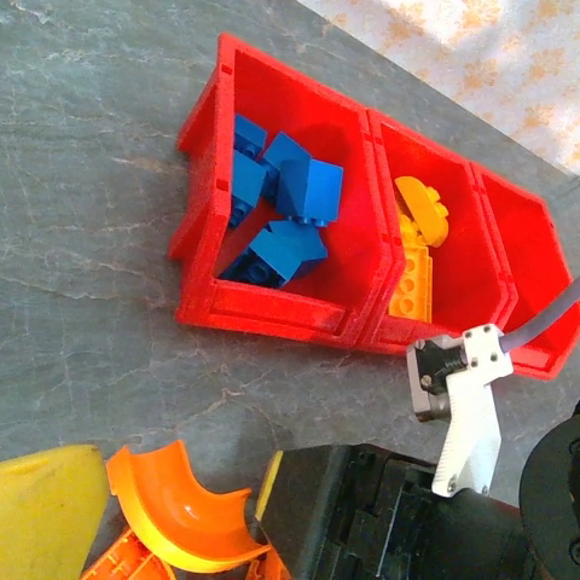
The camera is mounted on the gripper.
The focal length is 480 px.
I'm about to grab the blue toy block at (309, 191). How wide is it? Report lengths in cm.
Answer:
4.3
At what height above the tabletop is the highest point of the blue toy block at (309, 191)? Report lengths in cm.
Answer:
6.5
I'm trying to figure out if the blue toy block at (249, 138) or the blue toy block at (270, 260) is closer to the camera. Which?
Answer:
blue toy block at (270, 260)
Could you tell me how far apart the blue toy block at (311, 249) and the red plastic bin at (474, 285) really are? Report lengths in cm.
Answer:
14.6
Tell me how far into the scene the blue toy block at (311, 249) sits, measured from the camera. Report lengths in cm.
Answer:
32.6
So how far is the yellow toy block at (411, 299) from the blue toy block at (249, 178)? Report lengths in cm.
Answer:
15.2
